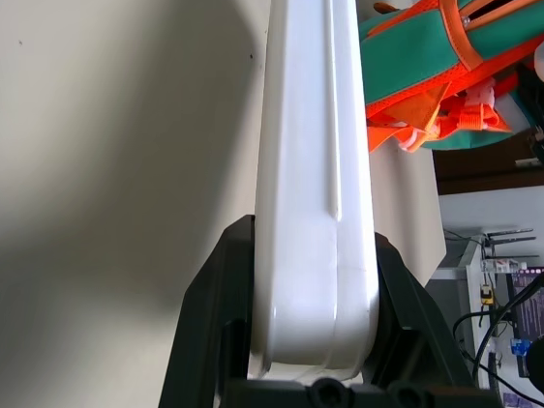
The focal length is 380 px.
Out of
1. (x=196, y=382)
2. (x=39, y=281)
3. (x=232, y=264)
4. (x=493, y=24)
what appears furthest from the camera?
(x=493, y=24)

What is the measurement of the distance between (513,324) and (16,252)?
206.3cm

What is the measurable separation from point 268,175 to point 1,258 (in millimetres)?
98

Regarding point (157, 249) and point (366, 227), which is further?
point (157, 249)

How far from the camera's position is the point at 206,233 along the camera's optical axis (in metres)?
0.20

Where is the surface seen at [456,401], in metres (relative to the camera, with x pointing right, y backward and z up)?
(0.030, -0.062, -0.032)

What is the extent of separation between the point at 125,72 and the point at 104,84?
1.5 cm

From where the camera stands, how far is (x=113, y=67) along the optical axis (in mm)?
173

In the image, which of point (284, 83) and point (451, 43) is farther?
point (451, 43)

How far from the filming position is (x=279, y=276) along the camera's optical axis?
88mm

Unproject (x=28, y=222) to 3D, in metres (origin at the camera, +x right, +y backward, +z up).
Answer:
(-0.088, -0.135, -0.007)

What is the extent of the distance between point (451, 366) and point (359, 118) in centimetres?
6.8

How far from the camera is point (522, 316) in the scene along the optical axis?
172.2 centimetres

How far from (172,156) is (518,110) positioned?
12.17 inches

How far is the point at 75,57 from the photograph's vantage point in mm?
159

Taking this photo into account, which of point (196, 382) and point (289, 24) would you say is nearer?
point (196, 382)

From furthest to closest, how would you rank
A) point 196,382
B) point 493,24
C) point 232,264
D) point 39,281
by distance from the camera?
point 493,24, point 39,281, point 232,264, point 196,382

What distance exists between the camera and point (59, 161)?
0.15m

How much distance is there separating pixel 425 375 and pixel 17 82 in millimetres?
161

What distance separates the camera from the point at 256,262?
94 millimetres

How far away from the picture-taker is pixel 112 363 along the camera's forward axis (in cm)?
15.1

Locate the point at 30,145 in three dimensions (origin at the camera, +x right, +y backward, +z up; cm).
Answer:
(-8.9, -14.0, 2.2)

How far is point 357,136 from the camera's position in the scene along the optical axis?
0.11m
